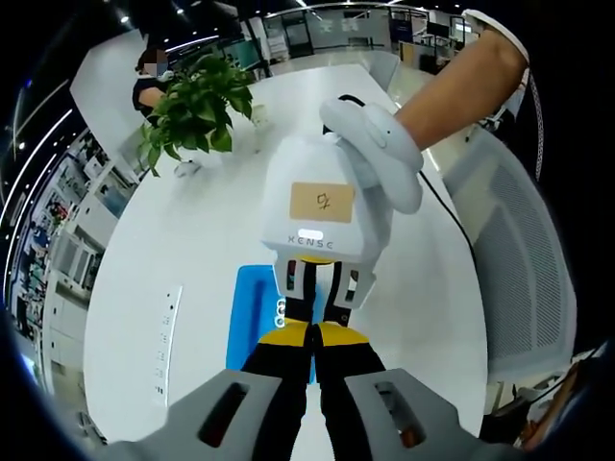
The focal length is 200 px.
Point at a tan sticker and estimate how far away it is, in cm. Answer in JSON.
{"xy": [314, 202], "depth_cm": 8.2}
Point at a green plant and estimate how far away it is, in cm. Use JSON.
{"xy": [190, 114], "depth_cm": 34.9}
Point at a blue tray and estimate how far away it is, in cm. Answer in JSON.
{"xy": [255, 302], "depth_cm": 31.2}
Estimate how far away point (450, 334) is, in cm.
22.5
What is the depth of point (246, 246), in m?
0.38
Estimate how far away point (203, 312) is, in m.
0.32
